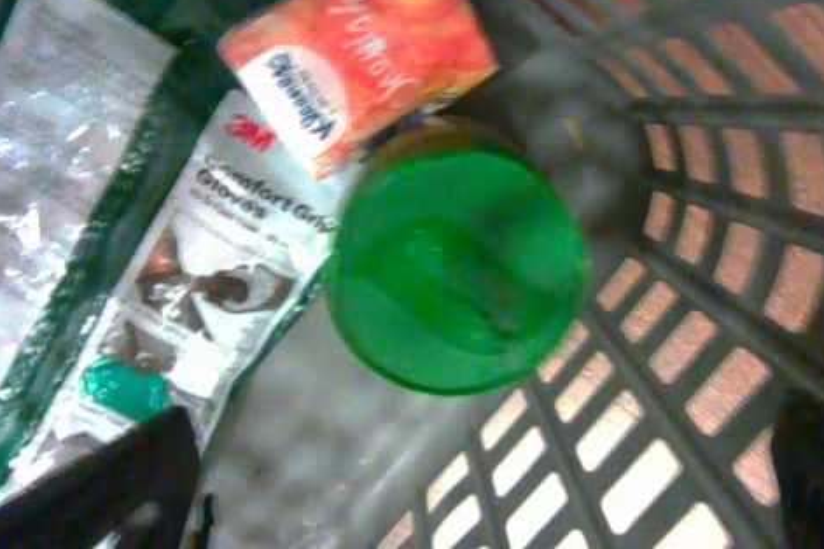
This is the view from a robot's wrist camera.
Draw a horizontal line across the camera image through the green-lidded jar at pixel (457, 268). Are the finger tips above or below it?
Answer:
Below
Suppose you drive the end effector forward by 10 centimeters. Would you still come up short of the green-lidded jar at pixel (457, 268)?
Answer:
No
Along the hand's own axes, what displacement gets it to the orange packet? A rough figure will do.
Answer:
Left by 3 centimeters, up by 5 centimeters, forward by 10 centimeters
